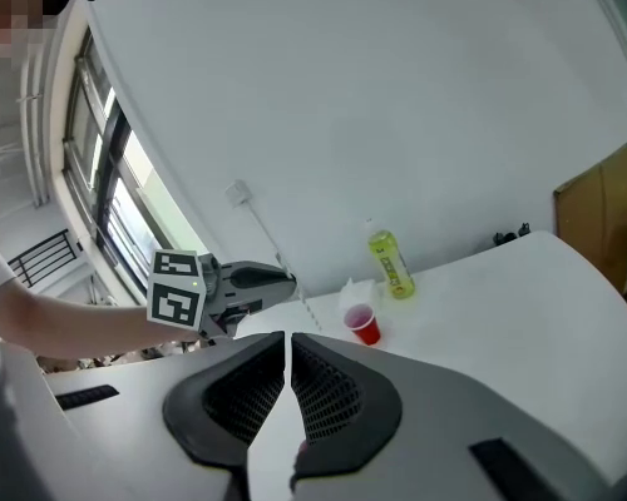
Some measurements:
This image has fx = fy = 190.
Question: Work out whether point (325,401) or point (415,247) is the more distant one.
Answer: point (415,247)

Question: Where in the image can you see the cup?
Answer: (361,325)

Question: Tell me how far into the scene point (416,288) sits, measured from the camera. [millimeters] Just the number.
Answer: 474

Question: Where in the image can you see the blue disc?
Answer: Can't see any blue disc.

